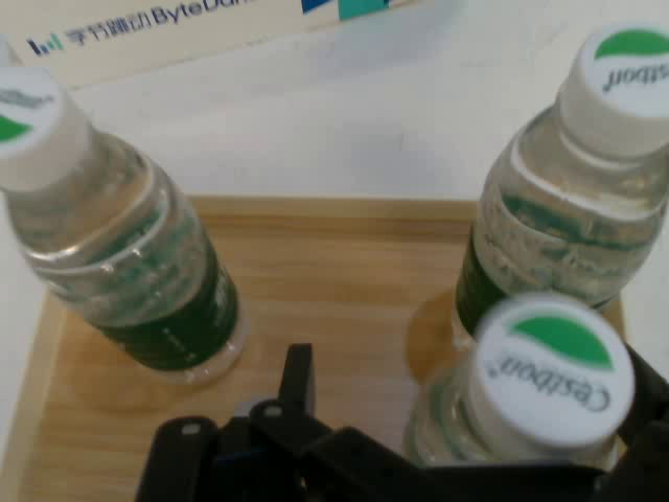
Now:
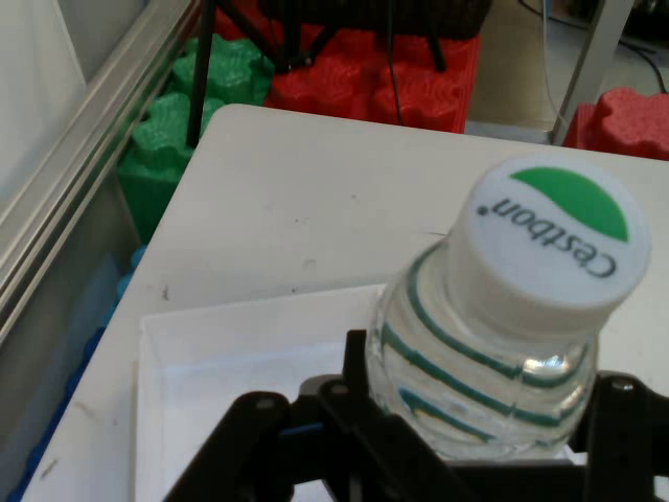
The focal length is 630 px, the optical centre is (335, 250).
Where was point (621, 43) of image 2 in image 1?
out of view
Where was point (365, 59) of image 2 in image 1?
out of view
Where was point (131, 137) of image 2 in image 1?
out of view
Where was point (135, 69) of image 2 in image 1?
out of view
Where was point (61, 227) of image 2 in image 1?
out of view
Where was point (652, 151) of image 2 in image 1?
out of view
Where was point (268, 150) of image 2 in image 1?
out of view
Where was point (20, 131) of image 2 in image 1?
out of view
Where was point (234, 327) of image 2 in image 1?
out of view
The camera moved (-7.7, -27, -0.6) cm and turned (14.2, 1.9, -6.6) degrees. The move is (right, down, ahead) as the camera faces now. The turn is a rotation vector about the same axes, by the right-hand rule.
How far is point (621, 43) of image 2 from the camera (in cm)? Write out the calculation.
Same point in image 1: out of view, so can't triangulate
Depth by eye ≈ 196.3 cm
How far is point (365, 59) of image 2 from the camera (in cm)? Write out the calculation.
Same point in image 1: out of view, so can't triangulate
Depth by eye ≈ 97.0 cm
